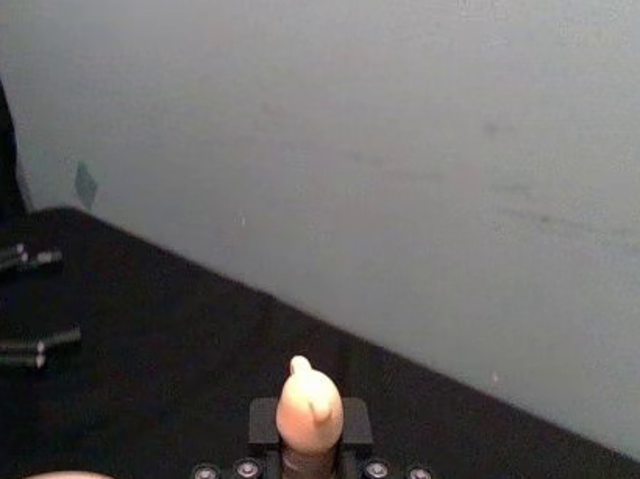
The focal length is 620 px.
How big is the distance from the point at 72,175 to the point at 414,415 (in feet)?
2.07

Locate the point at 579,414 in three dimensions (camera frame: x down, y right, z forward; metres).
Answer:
(0.129, 0.191, 0.469)

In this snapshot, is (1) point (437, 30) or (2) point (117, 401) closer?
(1) point (437, 30)

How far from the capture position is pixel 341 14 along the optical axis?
0.47 m

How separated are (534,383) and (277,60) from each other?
0.34 metres

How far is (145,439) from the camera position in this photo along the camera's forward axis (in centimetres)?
47.0

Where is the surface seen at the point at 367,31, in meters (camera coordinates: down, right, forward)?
(-0.157, 0.036, 0.463)

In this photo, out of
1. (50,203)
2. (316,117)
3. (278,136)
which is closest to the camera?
(316,117)

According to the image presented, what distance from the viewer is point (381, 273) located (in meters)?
0.55

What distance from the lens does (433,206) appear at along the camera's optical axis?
0.48 metres

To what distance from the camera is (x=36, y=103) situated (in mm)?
870

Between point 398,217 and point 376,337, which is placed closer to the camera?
point 398,217

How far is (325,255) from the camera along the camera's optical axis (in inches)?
23.09

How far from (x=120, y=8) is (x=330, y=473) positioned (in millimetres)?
631

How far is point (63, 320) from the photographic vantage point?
628mm

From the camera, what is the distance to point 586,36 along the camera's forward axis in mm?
367

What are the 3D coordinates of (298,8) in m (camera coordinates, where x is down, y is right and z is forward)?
(-0.189, -0.018, 0.497)

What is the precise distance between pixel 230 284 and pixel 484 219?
0.32 meters

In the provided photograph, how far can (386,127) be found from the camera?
1.593ft

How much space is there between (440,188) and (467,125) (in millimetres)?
55

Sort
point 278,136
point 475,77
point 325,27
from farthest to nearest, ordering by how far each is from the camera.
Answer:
point 278,136, point 325,27, point 475,77

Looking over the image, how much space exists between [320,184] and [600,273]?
24.1 centimetres

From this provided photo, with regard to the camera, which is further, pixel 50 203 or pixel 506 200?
pixel 50 203
